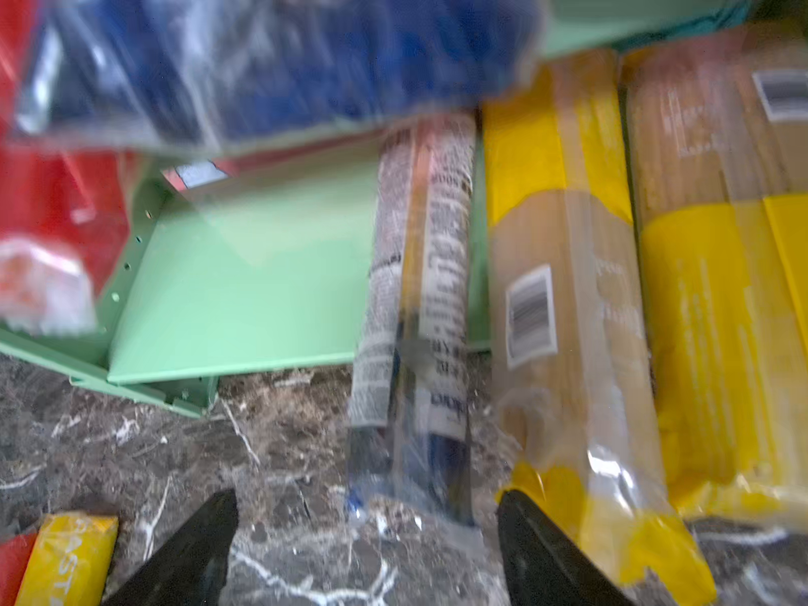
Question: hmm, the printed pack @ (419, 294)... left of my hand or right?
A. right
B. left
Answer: A.

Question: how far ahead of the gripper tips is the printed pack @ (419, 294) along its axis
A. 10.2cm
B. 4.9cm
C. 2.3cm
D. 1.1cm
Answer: A.

